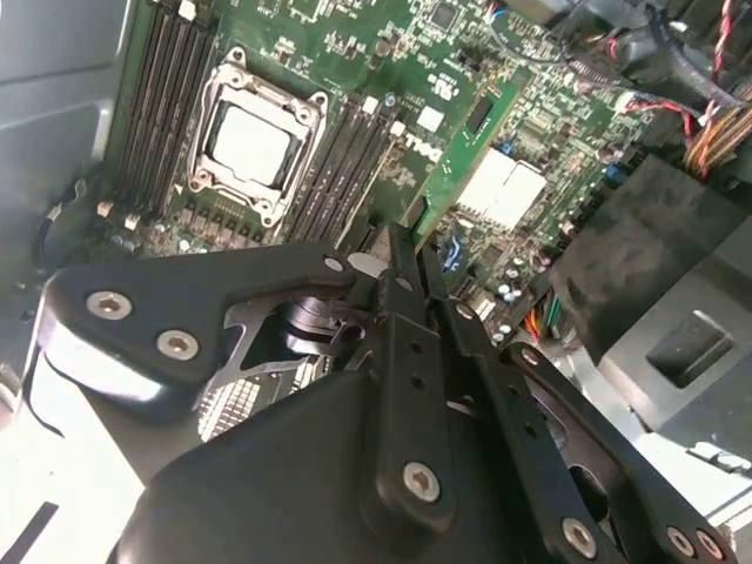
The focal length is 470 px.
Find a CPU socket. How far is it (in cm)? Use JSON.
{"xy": [260, 134], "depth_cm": 29.9}
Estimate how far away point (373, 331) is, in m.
0.10
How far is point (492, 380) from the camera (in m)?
0.10
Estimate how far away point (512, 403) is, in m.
0.09
